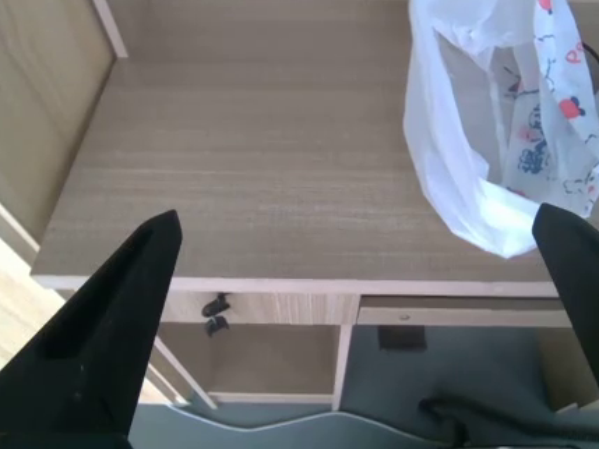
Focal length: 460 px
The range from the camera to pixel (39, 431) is 0.067 metres.
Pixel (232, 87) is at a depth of 0.571 metres.
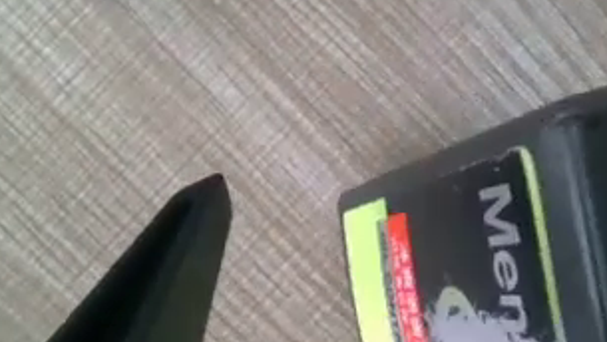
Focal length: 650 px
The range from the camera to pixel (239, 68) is 0.172 metres.
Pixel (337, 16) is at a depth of 0.170 metres.
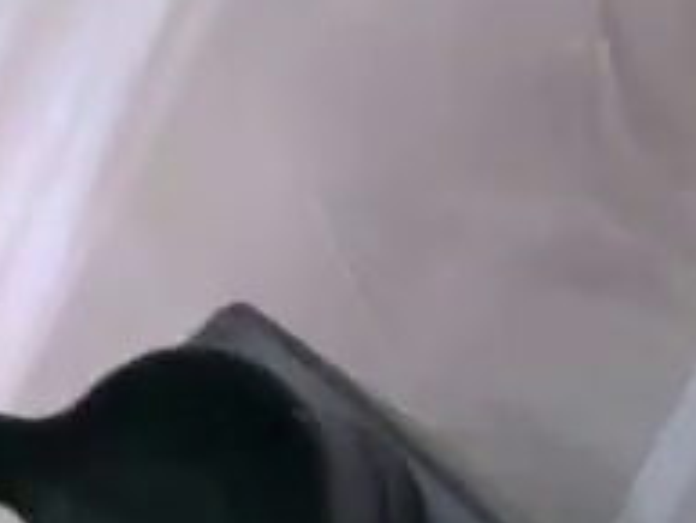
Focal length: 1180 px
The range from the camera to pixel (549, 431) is 0.226 metres.
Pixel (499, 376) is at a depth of 0.233 metres.
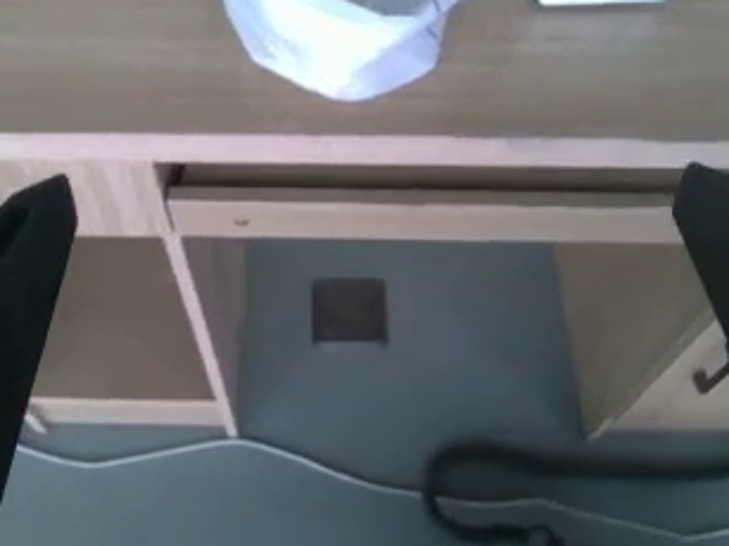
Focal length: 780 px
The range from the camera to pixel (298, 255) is 1.259 metres.
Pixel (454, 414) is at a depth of 1.138 metres.
